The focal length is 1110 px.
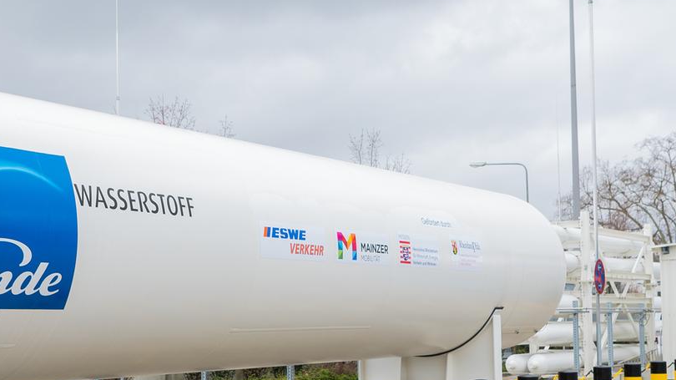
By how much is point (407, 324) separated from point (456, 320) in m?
1.19

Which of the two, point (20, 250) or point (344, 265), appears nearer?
point (20, 250)

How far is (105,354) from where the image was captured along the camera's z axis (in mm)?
9442

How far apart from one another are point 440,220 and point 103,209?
596 cm

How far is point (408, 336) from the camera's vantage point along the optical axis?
13972 mm

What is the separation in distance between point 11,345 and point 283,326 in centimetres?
349

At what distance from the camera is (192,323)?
33.1 ft

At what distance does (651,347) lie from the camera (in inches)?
1052

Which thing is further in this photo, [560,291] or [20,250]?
[560,291]

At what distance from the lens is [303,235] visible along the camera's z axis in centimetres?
1135

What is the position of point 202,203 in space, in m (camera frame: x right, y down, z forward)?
(-1.23, 0.12, 10.00)

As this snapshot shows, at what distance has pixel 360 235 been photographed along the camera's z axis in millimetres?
12358

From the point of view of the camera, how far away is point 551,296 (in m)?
16.9

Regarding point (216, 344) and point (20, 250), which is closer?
point (20, 250)

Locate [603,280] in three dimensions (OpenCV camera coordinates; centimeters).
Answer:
(466, 160, 2023)

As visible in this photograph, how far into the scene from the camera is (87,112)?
32.0 ft

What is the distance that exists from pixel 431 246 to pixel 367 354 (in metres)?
1.55

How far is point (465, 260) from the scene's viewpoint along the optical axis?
1444cm

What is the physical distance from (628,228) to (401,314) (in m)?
52.3

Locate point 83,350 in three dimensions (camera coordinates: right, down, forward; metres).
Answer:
(-2.14, 1.35, 9.18)

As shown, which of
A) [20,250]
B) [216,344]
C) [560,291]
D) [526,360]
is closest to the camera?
[20,250]

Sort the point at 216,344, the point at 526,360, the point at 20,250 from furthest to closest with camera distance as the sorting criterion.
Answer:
the point at 526,360 → the point at 216,344 → the point at 20,250

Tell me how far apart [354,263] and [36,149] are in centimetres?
459
